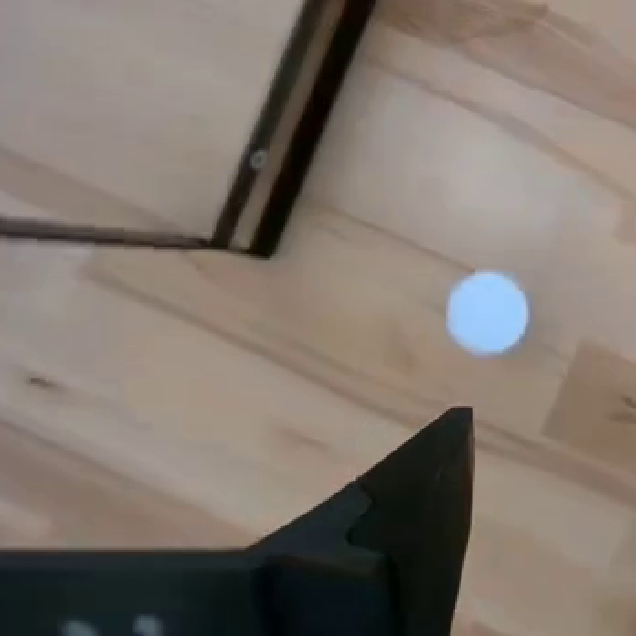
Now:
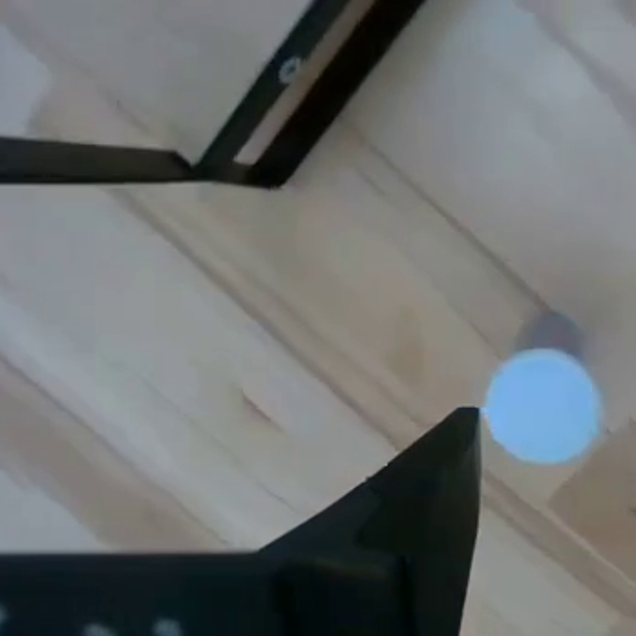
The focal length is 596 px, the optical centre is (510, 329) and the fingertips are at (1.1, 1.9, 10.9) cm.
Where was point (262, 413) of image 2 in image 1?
[304, 438]
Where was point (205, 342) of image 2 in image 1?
[244, 395]
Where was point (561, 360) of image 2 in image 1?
[499, 281]
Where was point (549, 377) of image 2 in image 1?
[493, 295]
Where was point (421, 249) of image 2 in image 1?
[386, 268]
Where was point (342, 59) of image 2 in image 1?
[292, 149]
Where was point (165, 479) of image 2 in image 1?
[236, 518]
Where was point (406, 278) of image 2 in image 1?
[381, 293]
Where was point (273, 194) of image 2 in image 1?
[267, 264]
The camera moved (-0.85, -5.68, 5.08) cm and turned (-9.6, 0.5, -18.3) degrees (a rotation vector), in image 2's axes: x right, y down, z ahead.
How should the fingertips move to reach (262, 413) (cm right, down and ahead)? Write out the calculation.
In image 1: (304, 438)
Lens distortion: small
With the camera's turn undone = (304, 438) rotated by (9.6, -0.5, 18.3) degrees = (292, 268)
Parallax in y = 268 - 413 = -145 px
Pixels from centre = 268 - 329 = -61 px
Depth = (focal length * move down - pixels from centre * move ahead) / parallax = (596 * (-5.68) - (-61) * 5.08) / (-145) = (-3385.28 - (-309.88)) / (-145) = -3075.4 / (-145) = 21.2 cm
Right of the camera = (x - centre x) * depth / focal length = (262 - 510) * 21.2 / 596 = -8.8 cm
Down from the camera = (y - centre y) * depth / focal length = (413 - 329) * 21.2 / 596 = 3.0 cm
From the fingertips = (right, down, depth) - fingertips = (-8.8, 3.0, 21.2) - (1.1, 1.9, 10.9) = (-9.9, 1.1, 10.3) cm
Would the fingertips close on that exact spot? no
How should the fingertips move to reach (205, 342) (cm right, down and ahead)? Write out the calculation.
In image 1: (244, 395)
Lens distortion: small
With the camera's turn undone = (244, 395) rotated by (9.6, -0.5, 18.3) degrees = (244, 208)
Parallax in y = 208 - 342 = -134 px
Pixels from centre = 208 - 329 = -121 px
Depth = (focal length * move down - pixels from centre * move ahead) / parallax = (596 * (-5.68) - (-121) * 5.08) / (-134) = (-3385.28 - (-614.68)) / (-134) = -2770.6 / (-134) = 20.7 cm
Right of the camera = (x - centre x) * depth / focal length = (205 - 510) * 20.7 / 596 = -10.6 cm
Down from the camera = (y - centre y) * depth / focal length = (342 - 329) * 20.7 / 596 = 0.5 cm
From the fingertips = (right, down, depth) - fingertips = (-10.6, 0.5, 20.7) - (1.1, 1.9, 10.9) = (-11.7, -1.4, 9.8) cm
Would the fingertips close on that exact spot? no
